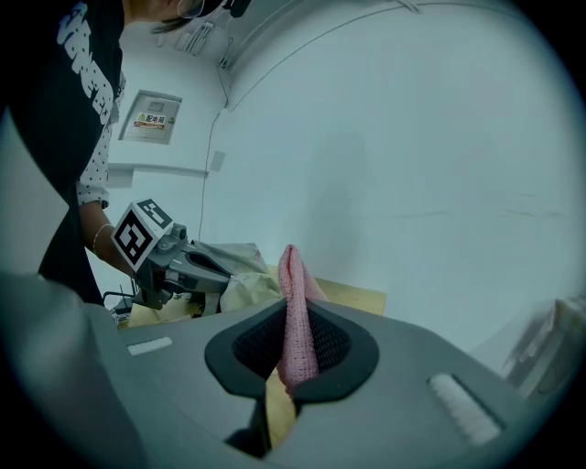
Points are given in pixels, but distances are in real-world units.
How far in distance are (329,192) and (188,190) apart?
4.007 ft

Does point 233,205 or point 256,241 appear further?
point 233,205

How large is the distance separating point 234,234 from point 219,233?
322mm

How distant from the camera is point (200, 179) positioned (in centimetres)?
110.6

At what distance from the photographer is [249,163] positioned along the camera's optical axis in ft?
2.757

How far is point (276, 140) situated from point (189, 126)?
1.026m

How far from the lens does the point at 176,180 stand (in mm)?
945

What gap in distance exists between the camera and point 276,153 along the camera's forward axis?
0.675 m

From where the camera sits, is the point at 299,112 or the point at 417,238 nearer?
the point at 417,238

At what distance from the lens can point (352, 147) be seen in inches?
16.78

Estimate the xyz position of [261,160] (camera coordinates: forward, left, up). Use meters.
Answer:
(0.758, 0.193, 0.415)

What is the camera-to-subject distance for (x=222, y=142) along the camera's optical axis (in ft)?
3.602

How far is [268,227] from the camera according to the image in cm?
73.7

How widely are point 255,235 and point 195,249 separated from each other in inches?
23.64

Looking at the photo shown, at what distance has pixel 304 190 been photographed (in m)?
0.574

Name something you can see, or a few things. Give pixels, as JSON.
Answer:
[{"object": "umbrella", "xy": [244, 280]}, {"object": "pink cloth", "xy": [295, 311]}]

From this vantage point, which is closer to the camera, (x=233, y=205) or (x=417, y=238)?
(x=417, y=238)

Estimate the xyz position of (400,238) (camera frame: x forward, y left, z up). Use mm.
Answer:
(349, -315, -24)
